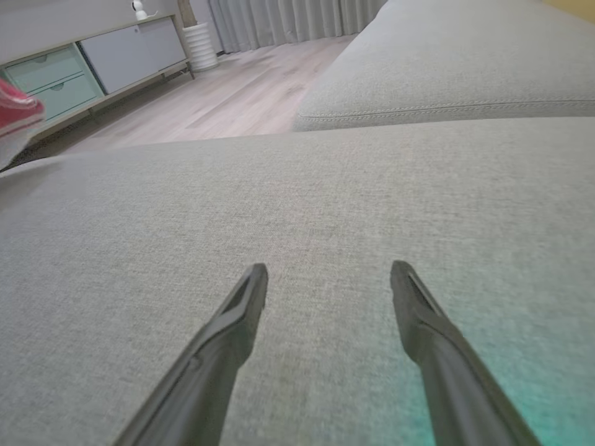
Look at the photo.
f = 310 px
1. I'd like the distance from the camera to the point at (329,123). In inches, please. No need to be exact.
18 in
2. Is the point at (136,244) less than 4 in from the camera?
no
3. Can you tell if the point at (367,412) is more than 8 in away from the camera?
no
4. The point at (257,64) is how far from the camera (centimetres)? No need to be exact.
282 cm
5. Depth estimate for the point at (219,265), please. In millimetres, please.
155 mm
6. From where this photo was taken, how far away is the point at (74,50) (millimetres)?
1936 mm
